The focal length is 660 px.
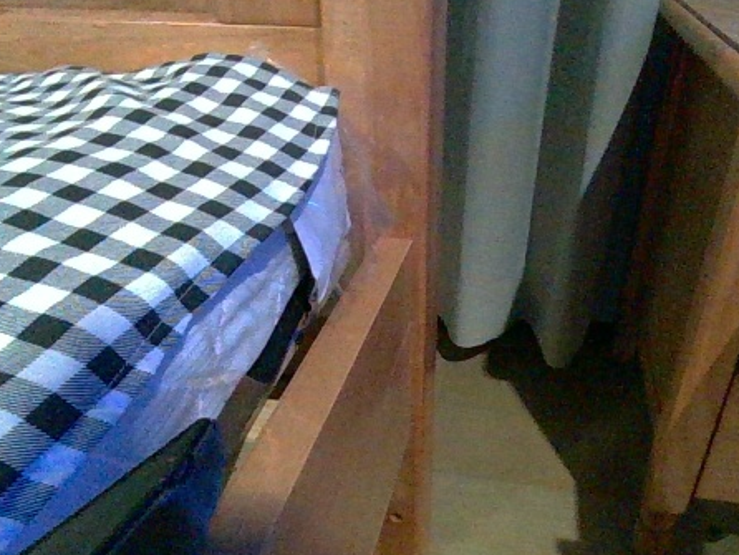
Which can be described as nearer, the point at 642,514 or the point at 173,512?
the point at 173,512

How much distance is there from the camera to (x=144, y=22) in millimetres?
395

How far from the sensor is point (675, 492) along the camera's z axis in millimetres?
573

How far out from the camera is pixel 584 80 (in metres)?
0.730

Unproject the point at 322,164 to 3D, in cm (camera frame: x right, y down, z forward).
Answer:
(-2.1, -5.0, 30.2)

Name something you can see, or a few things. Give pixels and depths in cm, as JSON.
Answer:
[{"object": "nightstand", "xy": [723, 250], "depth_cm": 45.3}, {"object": "curtain", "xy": [534, 120], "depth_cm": 75.8}]

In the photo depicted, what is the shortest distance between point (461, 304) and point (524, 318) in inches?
5.30

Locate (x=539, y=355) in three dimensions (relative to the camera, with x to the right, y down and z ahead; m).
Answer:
(0.250, 0.114, 0.953)

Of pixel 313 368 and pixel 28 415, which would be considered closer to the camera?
pixel 28 415

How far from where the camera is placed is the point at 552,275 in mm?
861

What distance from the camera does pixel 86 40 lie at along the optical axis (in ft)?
1.347

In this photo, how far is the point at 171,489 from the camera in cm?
8.6

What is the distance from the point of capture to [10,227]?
21.3cm

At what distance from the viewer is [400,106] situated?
35.7 centimetres

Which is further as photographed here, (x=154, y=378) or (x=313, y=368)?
(x=313, y=368)

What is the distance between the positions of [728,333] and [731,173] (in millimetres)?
125

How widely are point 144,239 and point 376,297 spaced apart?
0.388ft

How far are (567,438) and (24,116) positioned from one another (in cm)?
67.5
